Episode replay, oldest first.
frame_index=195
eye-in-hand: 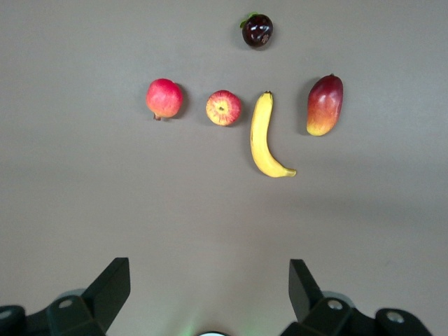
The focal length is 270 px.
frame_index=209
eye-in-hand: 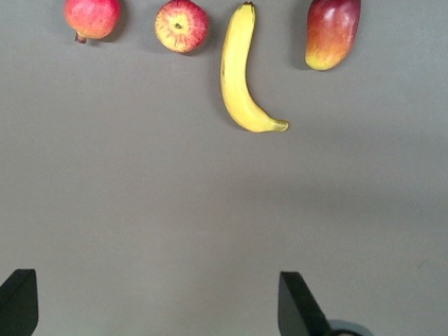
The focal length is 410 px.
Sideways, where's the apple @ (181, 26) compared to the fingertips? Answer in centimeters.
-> Right by 0.7 centimeters
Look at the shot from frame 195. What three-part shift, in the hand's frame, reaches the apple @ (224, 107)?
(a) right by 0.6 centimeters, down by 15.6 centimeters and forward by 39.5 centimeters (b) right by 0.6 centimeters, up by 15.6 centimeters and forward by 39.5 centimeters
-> b
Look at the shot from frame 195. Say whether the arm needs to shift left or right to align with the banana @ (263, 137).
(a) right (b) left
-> a
